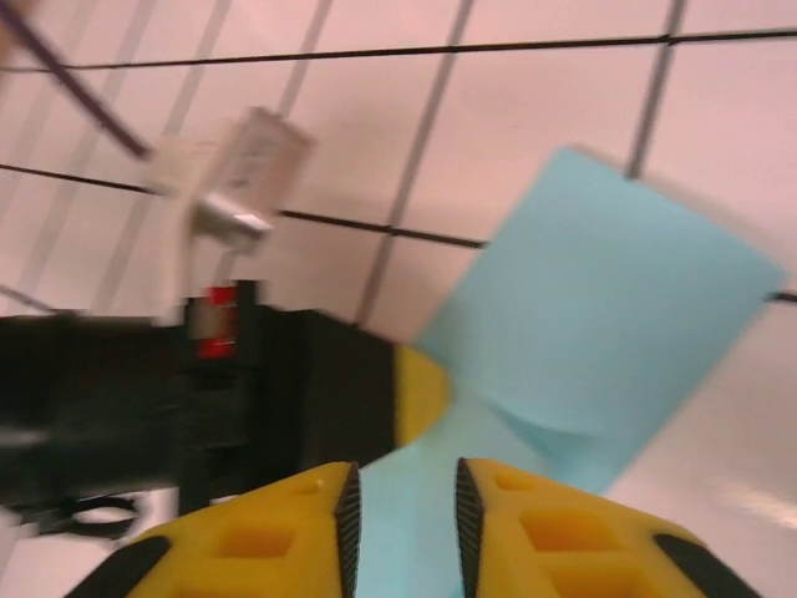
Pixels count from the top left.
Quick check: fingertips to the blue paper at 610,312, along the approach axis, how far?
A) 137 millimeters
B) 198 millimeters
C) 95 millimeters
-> C
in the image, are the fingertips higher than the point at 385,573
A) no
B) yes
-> B
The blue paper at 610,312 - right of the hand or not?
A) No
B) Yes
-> B
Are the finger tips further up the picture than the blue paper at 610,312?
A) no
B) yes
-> A
